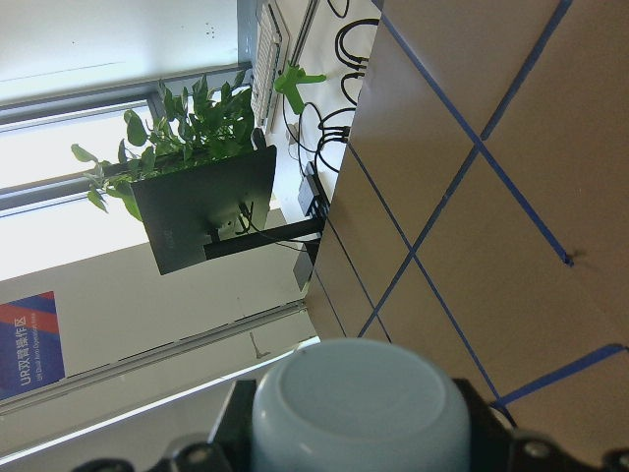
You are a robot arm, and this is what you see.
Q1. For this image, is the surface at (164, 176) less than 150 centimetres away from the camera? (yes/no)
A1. yes

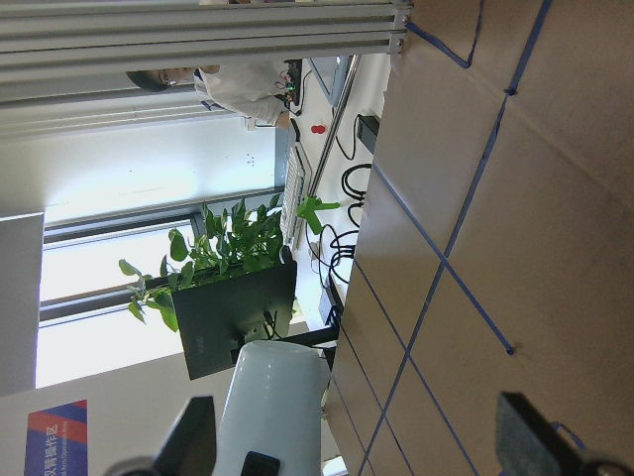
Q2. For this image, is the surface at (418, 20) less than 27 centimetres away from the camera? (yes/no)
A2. no

